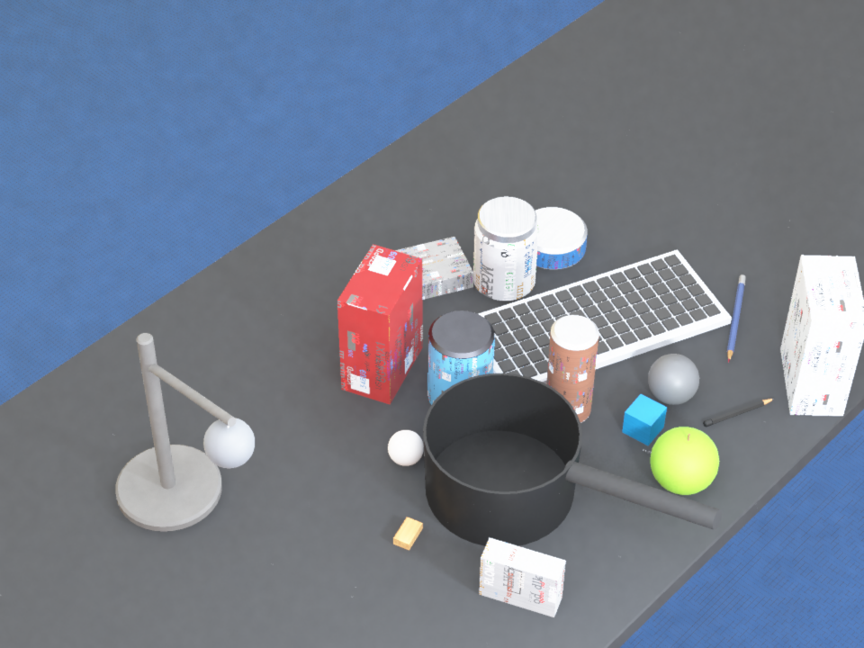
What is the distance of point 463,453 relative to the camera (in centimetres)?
195.2

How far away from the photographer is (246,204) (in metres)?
3.625

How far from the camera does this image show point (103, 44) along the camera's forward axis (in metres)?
4.006

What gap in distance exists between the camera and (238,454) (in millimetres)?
1667

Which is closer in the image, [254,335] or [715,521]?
[715,521]

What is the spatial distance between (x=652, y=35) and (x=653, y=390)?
71.7 centimetres

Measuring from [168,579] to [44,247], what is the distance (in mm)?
1821

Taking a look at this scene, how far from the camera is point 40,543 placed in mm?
1866

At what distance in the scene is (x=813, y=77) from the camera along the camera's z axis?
7.996 ft

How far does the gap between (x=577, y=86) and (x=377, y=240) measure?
0.416m

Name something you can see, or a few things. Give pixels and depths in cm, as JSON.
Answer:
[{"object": "ball", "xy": [229, 444], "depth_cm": 166.2}, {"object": "keyboard", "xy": [618, 309], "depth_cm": 209.8}]

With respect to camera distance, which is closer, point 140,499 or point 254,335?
point 140,499

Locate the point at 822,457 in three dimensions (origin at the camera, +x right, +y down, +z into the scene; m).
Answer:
(0.709, 0.243, 3.156)

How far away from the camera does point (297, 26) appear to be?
13.314 feet

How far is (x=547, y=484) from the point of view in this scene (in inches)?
71.06

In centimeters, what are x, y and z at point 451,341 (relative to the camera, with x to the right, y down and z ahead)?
(2.1, 1.9, 192.6)

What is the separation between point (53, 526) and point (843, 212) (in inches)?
42.16

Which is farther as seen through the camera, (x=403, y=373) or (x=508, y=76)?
(x=508, y=76)
